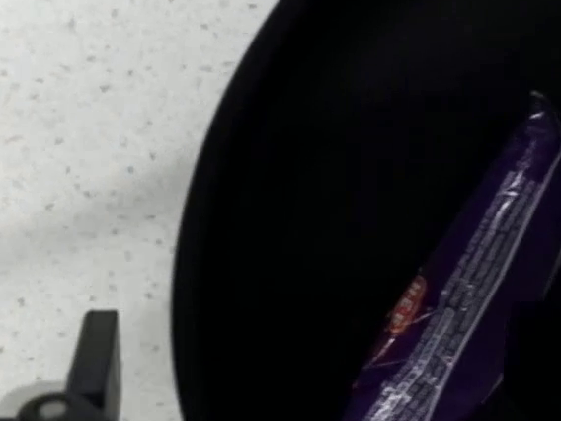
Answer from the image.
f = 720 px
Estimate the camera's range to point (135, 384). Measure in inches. I'd say 10 in.
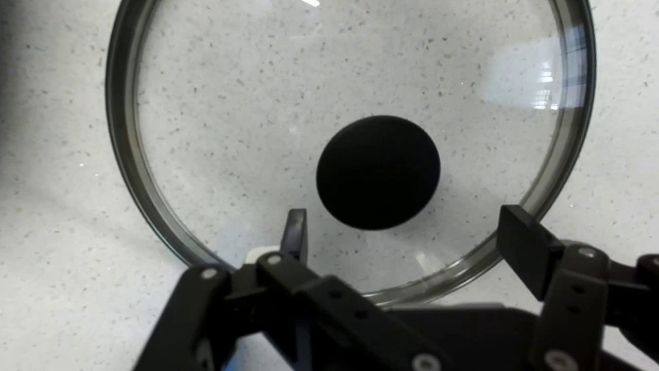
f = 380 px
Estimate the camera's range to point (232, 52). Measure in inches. I'd say 8 in.
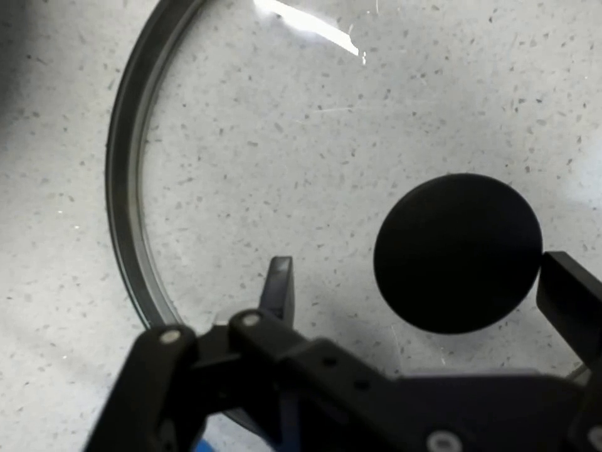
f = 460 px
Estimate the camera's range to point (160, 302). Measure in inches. I'd say 9 in.
